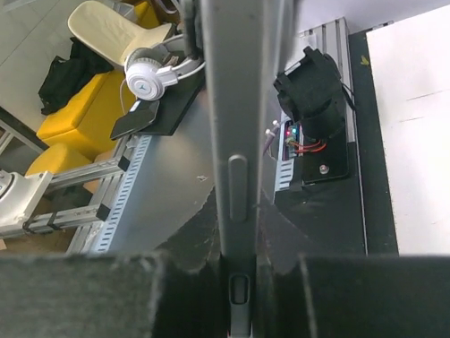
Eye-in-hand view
How much more forward travel do the fingers need to be level with the black strip at column 379, row 221?

124 millimeters

How far across, left or right, is the black strip at column 379, row 221 from the jaws?

173 millimeters to the right

